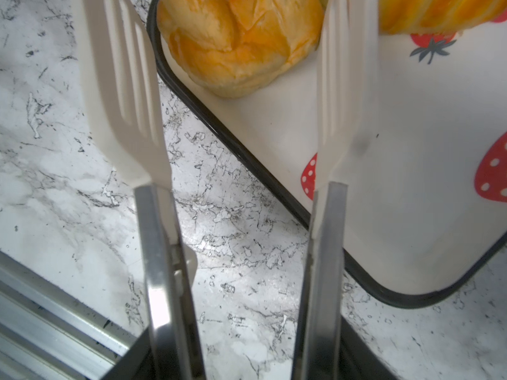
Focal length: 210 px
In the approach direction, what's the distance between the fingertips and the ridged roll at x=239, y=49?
Approx. 64 mm.
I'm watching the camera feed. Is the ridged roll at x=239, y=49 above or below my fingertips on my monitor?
The ridged roll at x=239, y=49 appears above the fingertips in the picture.
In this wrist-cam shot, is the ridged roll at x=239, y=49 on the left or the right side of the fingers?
Going by the photo, left.
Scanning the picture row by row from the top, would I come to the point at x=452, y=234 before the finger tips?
Yes.
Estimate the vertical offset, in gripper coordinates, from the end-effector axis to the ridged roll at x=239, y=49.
You'd move 97 mm up.
